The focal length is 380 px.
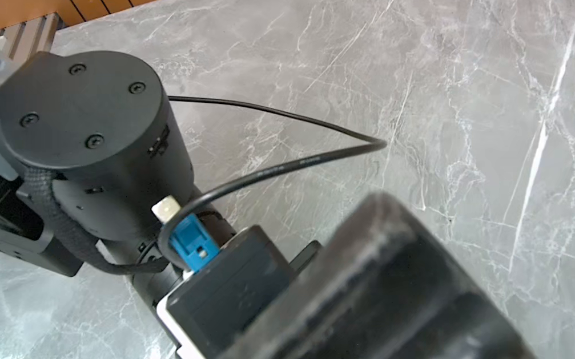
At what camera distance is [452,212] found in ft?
0.903

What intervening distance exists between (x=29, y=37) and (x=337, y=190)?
0.497 metres

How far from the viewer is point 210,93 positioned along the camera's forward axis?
0.417 metres

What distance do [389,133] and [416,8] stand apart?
18.3cm

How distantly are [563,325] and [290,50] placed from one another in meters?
0.346

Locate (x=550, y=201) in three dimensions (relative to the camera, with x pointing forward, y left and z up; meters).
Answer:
(0.259, -0.194, -0.015)

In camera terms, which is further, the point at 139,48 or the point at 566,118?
the point at 139,48

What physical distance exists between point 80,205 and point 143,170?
2.6cm

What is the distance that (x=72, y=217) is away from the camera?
17.3 cm

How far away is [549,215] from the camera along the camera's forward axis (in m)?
0.254

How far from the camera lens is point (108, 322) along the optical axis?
30.0 cm

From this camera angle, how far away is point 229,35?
47.1 cm

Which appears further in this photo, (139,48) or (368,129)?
(139,48)

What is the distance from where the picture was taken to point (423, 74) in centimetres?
36.0

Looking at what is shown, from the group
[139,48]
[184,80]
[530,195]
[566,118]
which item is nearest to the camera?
[530,195]

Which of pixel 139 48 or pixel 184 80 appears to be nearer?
pixel 184 80

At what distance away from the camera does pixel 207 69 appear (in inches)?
17.44

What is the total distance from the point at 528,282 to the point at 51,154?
0.868 feet

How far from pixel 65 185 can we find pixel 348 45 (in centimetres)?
33.1

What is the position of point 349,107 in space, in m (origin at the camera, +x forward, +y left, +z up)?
(0.361, -0.061, 0.065)

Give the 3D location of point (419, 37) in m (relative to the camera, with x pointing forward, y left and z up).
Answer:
(0.393, -0.145, 0.144)

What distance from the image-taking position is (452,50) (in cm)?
37.0

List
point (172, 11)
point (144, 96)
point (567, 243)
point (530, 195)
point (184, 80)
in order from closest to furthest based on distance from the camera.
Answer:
point (144, 96), point (567, 243), point (530, 195), point (184, 80), point (172, 11)
